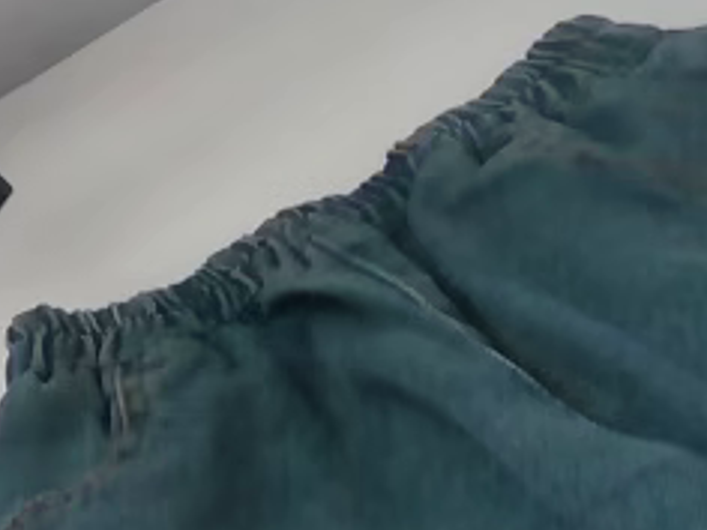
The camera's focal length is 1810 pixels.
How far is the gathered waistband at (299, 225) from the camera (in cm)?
59.5
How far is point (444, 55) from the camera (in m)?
0.688
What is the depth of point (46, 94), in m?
0.874
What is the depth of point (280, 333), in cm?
56.5
